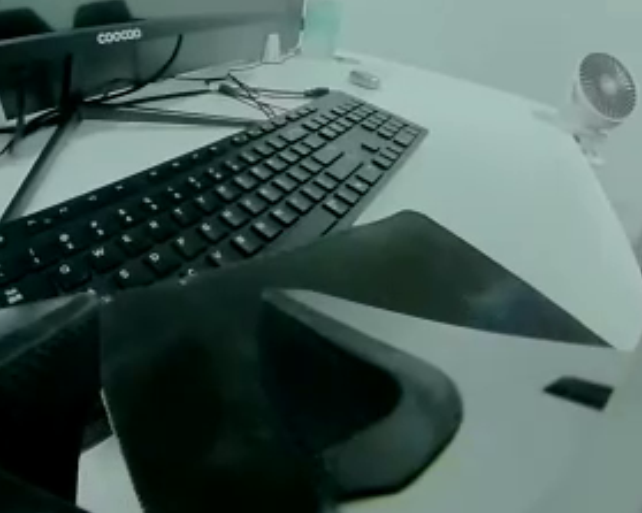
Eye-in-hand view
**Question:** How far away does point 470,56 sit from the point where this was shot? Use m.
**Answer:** 0.757 m, roughly.

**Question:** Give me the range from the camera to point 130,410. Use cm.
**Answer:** Depth: 13.1 cm.

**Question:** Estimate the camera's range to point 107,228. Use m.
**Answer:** I'd say 0.168 m.

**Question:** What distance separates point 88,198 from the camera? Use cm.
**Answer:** 17.6 cm or so.

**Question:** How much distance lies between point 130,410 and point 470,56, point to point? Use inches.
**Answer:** 35.9 in

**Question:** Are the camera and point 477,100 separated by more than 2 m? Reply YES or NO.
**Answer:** NO.

